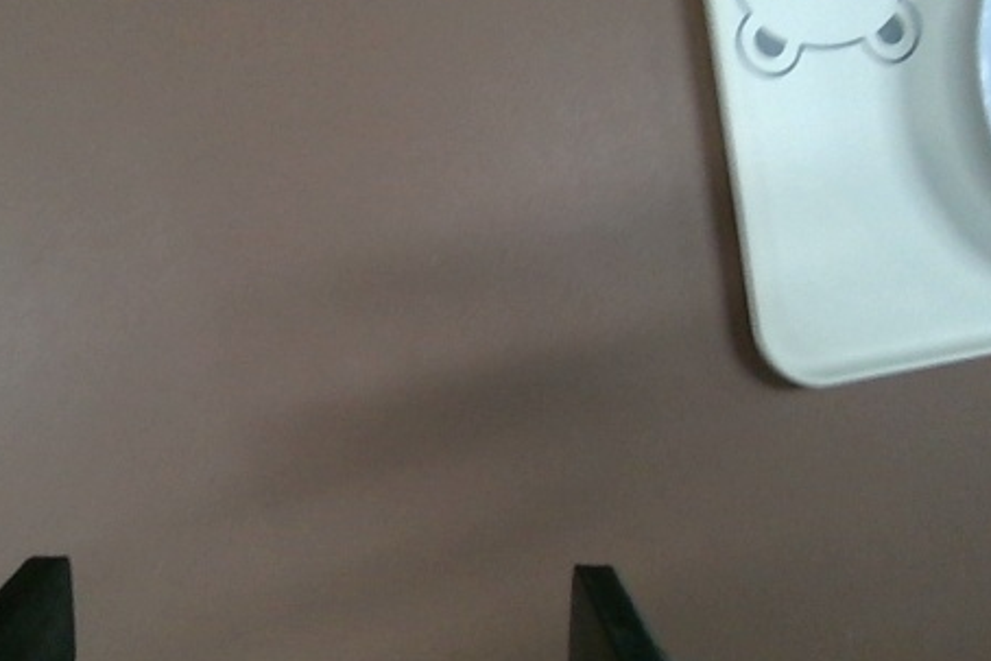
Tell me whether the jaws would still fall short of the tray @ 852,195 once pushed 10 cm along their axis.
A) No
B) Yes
B
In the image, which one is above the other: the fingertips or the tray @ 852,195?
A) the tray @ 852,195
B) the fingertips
A
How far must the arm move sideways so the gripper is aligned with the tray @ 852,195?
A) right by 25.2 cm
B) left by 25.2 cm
A
